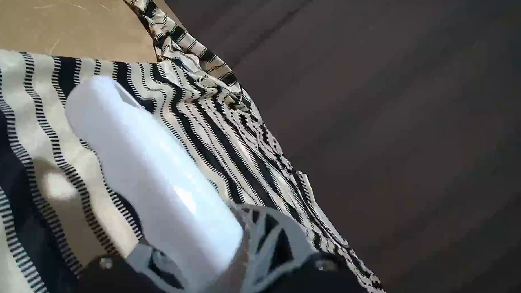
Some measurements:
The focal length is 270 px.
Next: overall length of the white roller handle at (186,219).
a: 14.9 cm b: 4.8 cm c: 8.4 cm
c

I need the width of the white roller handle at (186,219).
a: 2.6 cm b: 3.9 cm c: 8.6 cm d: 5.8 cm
a

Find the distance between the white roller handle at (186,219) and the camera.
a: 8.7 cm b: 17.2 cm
a

